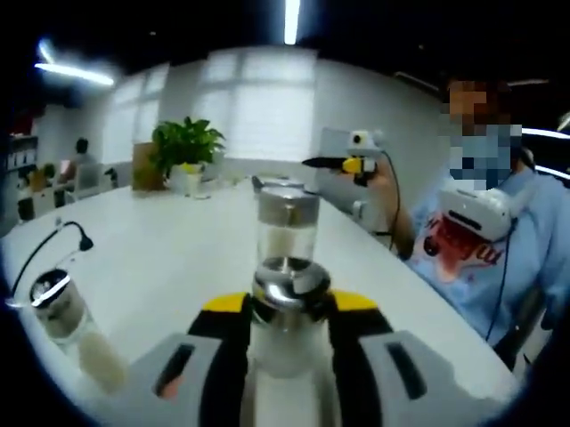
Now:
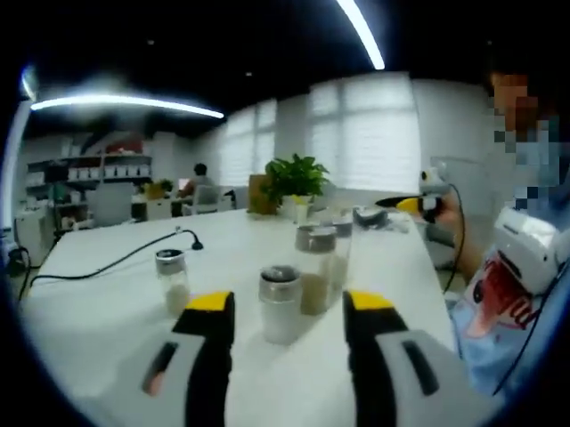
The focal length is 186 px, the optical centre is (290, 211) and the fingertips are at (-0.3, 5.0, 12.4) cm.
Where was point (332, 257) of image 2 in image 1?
[315, 229]
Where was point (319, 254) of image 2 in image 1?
[301, 227]
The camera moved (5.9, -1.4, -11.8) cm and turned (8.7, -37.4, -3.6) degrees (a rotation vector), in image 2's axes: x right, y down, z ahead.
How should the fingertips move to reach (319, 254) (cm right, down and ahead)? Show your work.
Same point in image 1: (301, 227)
Lens distortion: small
Corrected for the turn = (301, 227) rotated by (-8.7, 37.4, 3.6) degrees = (451, 273)
Disparity in x = 451 − 319 = 132 px
Pixels from centre = 451 − 290 = 161 px
Depth = (focal length × move right − pixels from centre × move ahead) / disparity = (186 × 5.9 − 161 × (-11.8)) / 132 = (1097.4 − (-1899.8)) / 132 = 2997.2 / 132 = 22.7 cm
Right of the camera ≈ 3.6 cm
Down from the camera ≈ 5.4 cm
Offset = (right, down, depth) − fingertips = (3.6, 5.4, 22.7) − (-0.3, 5.0, 12.4) = (3.9, 0.4, 10.3) cm
Between the fingers? no
